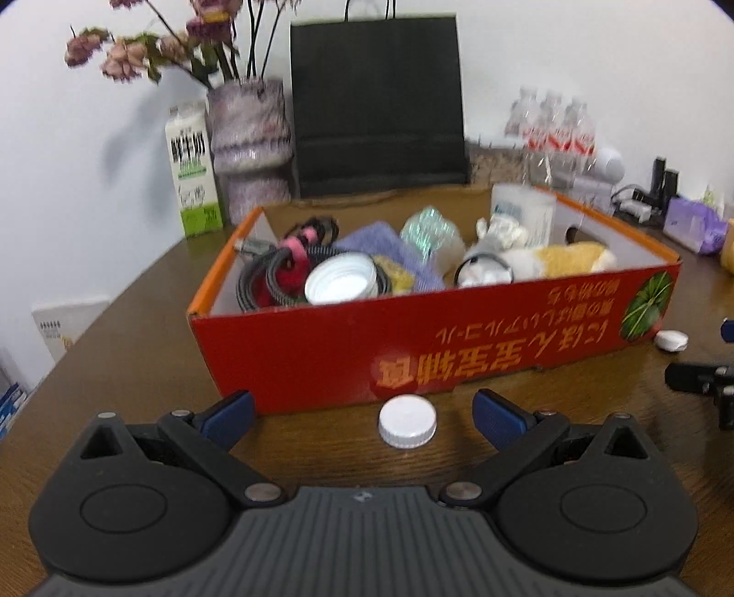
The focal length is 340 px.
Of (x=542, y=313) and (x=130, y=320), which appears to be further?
(x=130, y=320)

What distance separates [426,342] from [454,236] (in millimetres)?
157

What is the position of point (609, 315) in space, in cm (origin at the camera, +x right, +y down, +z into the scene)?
(15.8, 0.5, 18.0)

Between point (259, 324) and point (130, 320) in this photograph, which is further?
point (130, 320)

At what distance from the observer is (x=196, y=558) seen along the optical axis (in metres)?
0.037

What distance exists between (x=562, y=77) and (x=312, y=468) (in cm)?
75.7

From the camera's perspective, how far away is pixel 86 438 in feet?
0.213

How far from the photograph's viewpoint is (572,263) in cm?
20.8

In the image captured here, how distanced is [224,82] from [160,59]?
11.5cm

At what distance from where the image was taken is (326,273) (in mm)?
198

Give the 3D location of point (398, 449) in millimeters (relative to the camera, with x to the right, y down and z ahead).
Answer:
(17, 71, 162)

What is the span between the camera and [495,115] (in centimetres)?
53.9

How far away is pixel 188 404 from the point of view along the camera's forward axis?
19.7 centimetres

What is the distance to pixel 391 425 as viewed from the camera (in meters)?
0.164

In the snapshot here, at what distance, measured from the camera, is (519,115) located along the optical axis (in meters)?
0.505

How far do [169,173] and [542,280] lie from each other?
69.3 cm

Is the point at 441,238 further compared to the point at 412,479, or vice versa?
the point at 441,238

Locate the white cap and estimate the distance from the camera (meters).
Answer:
[407,421], 0.165 meters
